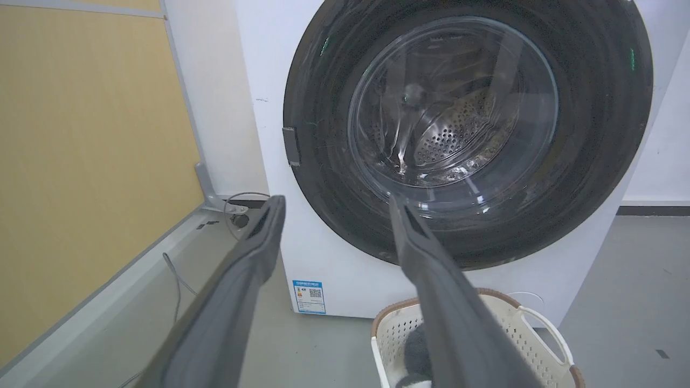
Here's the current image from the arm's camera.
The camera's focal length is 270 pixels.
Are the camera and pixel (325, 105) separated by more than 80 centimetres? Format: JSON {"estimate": false}
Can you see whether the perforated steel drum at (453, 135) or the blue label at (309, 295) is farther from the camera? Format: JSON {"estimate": "blue label"}
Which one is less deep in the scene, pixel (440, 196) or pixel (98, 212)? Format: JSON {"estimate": "pixel (440, 196)"}
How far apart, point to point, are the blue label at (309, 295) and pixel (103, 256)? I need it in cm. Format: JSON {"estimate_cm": 60.7}
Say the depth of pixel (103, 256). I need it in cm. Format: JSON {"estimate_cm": 71.9}
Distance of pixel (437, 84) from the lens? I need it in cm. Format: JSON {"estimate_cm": 41.4}
